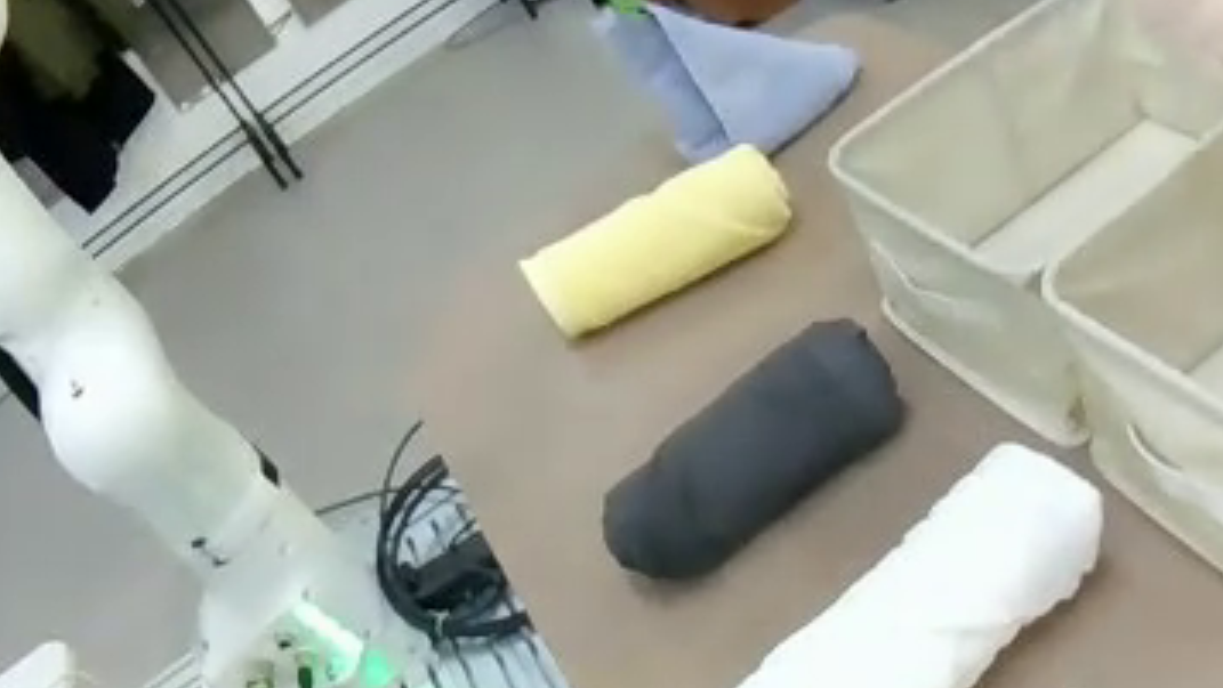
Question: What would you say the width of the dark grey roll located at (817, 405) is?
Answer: approximately 8.2 cm

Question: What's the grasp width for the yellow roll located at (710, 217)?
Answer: approximately 7.6 cm

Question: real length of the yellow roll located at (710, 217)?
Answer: approximately 20.8 cm

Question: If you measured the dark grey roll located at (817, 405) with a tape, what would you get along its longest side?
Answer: approximately 21.0 cm

